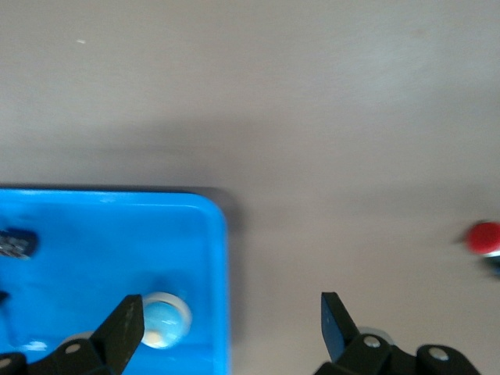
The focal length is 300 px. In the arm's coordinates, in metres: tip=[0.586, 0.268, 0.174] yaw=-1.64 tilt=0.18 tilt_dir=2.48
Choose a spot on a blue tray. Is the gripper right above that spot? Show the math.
Blue tray: pixel (112, 245)
Going straight down, the gripper lands at: (256, 201)
Gap right in the picture ~ -0.173 m
Gap up in the picture ~ -0.056 m
Picture right, in the arm's axes = (cos(yaw), sin(yaw)) = (cos(-1.64), sin(-1.64)) = (-0.069, -0.998)
Picture up, in the arm's axes = (-sin(yaw), cos(yaw)) = (0.998, -0.069)
Move = gap right * picture right + gap up * picture up = -0.173 * (-0.069, -0.998) + (-0.056) * (0.998, -0.069) = (-0.044, 0.177) m
Goal = tip + move = (0.586, 0.268) + (-0.044, 0.177) = (0.542, 0.445) m
Distance to move = sqrt((-0.044)**2 + 0.177**2) = 0.182 m
Lined up (within 0.02 m)? 0.182 >= 0.02, so no
